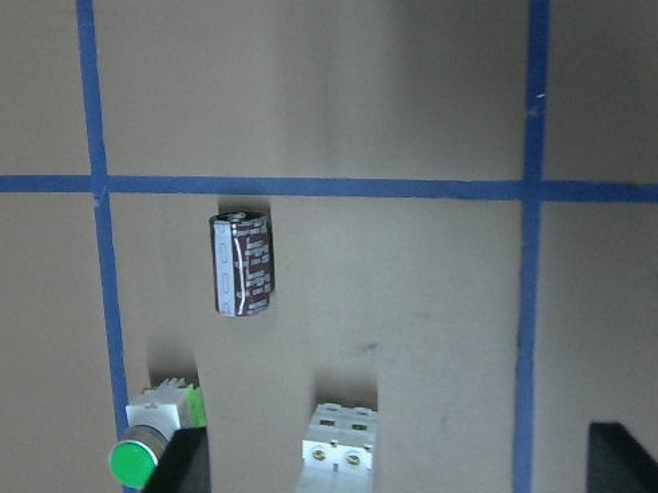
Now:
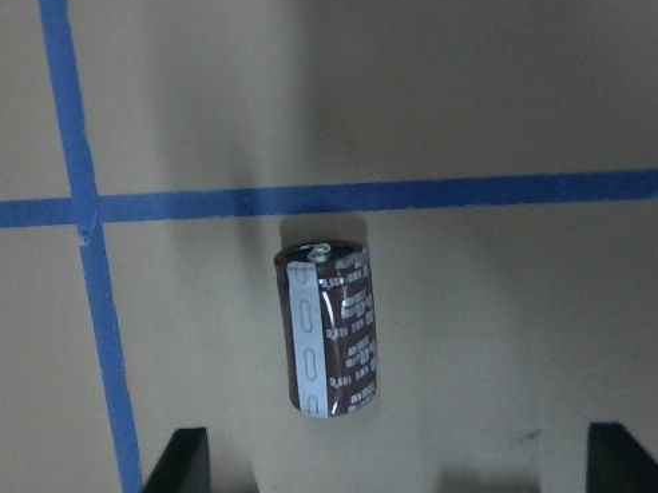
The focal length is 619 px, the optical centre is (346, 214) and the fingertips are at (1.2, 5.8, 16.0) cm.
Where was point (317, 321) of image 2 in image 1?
[230, 256]
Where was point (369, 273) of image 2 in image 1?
[268, 232]
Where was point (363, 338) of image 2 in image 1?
[260, 270]
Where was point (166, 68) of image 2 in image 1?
[154, 101]
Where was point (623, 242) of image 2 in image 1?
[426, 224]
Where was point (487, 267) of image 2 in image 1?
[343, 234]
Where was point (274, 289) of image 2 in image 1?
[209, 237]
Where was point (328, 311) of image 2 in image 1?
[237, 251]
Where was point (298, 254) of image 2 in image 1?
[224, 217]
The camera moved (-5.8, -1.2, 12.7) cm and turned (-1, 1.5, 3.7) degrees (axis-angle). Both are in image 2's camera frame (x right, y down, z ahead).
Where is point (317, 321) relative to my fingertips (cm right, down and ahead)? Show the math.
Same point in image 1: (230, 256)
Lens distortion: small
Corrected for the turn = (230, 256) rotated by (1, -1.5, -3.7) degrees = (216, 253)
Shift in x = 216 − 317 = -101 px
Pixels from centre = 216 − 346 = -130 px
Depth = (focal length × move right − pixels from centre × move ahead) ÷ shift = (619 × (-5.8) − (-130) × 12.7) ÷ (-101) = (-3590.2 − (-1651)) ÷ (-101) = -1939.2 ÷ (-101) = 19.2 cm
Right of the camera = (x − centre x) × depth ÷ focal length = (317 − 346) × 19.2 ÷ 619 = -0.9 cm
Down from the camera = (y − centre y) × depth ÷ focal length = (321 − 214) × 19.2 ÷ 619 = 3.3 cm
From the fingertips = (right, down, depth) − fingertips = (-0.9, 3.3, 19.2) − (1.2, 5.8, 16.0) = (-2.1, -2.5, 3.2) cm
Between the fingers? no
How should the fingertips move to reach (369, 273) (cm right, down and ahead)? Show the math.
Same point in image 1: (268, 232)
Lens distortion: small
Corrected for the turn = (268, 232) rotated by (1, -1.5, -3.7) degrees = (253, 227)
Shift in x = 253 − 369 = -116 px
Pixels from centre = 253 − 346 = -93 px
Depth = (focal length × move right − pixels from centre × move ahead) ÷ shift = (619 × (-5.8) − (-93) × 12.7) ÷ (-116) = (-3590.2 − (-1181.1)) ÷ (-116) = -2409.1 ÷ (-116) = 20.8 cm
Right of the camera = (x − centre x) × depth ÷ focal length = (369 − 346) × 20.8 ÷ 619 = 0.8 cm
Down from the camera = (y − centre y) × depth ÷ focal length = (273 − 214) × 20.8 ÷ 619 = 2.0 cm
From the fingertips = (right, down, depth) − fingertips = (0.8, 2.0, 20.8) − (1.2, 5.8, 16.0) = (-0.4, -3.8, 4.8) cm
Between the fingers? no
